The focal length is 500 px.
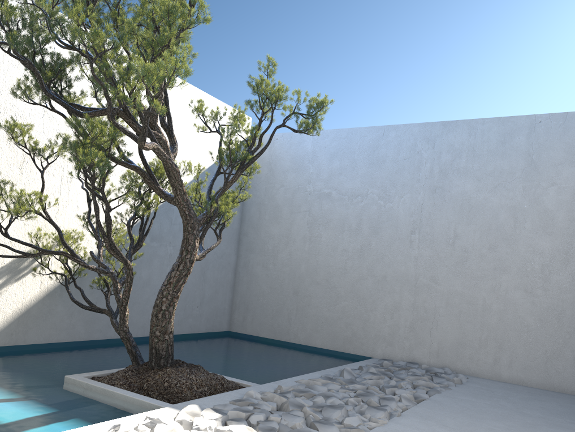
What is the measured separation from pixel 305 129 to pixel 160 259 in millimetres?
2564

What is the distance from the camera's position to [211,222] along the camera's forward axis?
12.3ft

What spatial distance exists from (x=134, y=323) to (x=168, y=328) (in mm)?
2157

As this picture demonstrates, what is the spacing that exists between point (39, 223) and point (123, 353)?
141 cm

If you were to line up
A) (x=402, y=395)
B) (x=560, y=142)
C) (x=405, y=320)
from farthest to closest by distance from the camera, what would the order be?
(x=405, y=320) > (x=560, y=142) > (x=402, y=395)

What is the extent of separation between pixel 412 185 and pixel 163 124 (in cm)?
310

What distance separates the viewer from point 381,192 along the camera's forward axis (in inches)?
235

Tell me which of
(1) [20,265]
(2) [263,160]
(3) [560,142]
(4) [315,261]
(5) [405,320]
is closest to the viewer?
(1) [20,265]

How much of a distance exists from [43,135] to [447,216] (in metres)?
4.13

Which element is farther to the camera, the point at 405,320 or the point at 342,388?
the point at 405,320

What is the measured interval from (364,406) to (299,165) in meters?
3.90

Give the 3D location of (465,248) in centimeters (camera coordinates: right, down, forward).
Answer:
(192, 35, 537)

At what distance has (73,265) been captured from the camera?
15.7 feet

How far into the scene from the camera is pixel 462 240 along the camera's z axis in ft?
17.7

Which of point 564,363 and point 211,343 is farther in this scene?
point 211,343

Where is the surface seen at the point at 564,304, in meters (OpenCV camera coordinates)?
(2.69, 0.85, 4.80)

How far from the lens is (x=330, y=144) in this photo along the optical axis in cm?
645

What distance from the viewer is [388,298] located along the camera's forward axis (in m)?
5.73

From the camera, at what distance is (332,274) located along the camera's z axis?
6143 mm

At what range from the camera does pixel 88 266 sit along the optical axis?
12.3 ft

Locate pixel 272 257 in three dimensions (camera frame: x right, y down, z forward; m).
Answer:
(-0.20, 0.55, 6.64)

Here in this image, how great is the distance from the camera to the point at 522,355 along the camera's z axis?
4917mm
